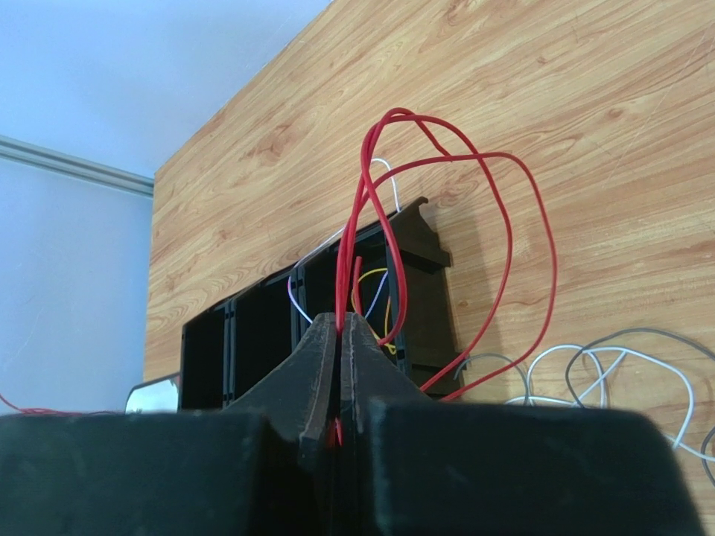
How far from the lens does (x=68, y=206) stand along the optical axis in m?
0.91

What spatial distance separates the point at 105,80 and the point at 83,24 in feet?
0.36

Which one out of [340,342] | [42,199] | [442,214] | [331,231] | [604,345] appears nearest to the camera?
[340,342]

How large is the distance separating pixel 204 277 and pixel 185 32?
36.1 cm

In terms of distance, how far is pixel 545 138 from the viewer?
15.17 inches

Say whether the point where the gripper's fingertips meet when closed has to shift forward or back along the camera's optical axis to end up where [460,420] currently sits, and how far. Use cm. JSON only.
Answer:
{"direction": "back", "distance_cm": 11.6}

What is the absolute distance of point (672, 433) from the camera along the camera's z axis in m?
0.30

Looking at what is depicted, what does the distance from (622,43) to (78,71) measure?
2.383 feet

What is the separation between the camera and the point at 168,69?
72.6 centimetres

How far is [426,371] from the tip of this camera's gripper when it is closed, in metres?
0.23

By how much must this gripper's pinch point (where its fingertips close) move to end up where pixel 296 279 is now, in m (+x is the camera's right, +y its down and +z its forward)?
(-0.051, -0.006, 0.303)

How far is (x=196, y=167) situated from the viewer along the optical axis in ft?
2.81

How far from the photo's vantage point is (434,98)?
0.48 m

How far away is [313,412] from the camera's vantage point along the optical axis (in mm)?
74

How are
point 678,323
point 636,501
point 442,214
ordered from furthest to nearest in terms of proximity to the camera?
point 442,214, point 678,323, point 636,501

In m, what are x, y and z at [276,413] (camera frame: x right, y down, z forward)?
(-0.013, 0.023, 0.074)

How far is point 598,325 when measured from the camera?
335 mm

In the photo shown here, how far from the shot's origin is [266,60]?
0.73 meters

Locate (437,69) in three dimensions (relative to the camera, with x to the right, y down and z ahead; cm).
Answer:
(7.9, -19.8, 47.9)

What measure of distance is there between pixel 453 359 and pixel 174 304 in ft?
1.95

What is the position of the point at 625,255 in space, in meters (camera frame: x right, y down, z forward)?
(0.182, -0.008, 0.331)

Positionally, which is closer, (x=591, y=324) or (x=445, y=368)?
(x=591, y=324)

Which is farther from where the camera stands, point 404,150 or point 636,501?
point 404,150

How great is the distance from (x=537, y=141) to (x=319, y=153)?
0.933 ft

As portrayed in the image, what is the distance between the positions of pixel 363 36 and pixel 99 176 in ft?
2.19

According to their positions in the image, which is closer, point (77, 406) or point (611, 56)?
point (611, 56)

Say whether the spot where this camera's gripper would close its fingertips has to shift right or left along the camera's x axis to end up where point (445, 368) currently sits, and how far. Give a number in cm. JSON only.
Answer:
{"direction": "right", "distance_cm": 7.5}
